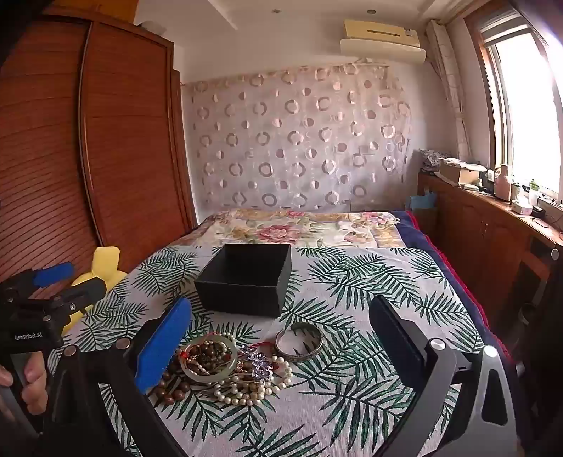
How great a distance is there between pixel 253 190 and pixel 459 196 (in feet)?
6.45

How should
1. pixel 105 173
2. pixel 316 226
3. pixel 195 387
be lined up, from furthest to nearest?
pixel 316 226 → pixel 105 173 → pixel 195 387

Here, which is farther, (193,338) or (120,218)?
(120,218)

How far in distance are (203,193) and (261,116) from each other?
1.08 metres

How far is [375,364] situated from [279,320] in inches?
5.86

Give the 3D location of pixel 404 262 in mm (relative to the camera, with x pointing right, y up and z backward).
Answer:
(254, -68, -395)

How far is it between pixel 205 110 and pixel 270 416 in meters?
2.53

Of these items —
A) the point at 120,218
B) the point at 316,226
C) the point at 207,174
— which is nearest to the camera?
the point at 120,218

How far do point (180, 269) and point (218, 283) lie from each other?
0.673 feet

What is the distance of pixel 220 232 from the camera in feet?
4.30

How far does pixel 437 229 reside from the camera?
5.134 feet

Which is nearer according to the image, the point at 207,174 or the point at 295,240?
the point at 295,240

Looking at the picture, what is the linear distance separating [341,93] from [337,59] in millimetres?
414

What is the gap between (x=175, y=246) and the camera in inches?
22.06

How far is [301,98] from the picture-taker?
6.142 ft

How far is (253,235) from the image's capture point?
1.29 meters

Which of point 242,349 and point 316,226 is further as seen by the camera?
point 316,226

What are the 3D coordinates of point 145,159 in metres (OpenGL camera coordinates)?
(-0.774, 0.400, -1.025)

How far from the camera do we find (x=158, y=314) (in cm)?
30.7

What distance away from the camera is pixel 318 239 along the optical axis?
3.918ft

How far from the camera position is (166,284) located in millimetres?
395

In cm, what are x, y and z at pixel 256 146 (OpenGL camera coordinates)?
(-25.6, 84.2, -212.7)

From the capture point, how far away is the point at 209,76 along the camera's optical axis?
6.218ft
